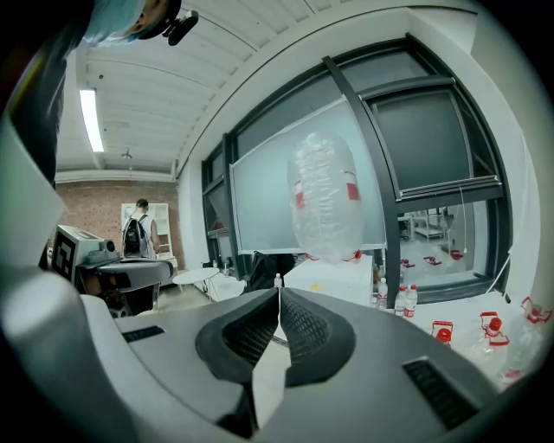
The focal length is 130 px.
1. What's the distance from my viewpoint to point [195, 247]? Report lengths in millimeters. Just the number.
2206
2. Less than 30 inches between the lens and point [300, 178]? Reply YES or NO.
YES
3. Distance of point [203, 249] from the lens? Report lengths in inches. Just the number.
91.2
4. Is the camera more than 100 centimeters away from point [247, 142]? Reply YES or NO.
YES
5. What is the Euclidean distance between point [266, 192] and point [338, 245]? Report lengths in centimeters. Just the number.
118.4
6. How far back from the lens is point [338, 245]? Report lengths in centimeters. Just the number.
38.2
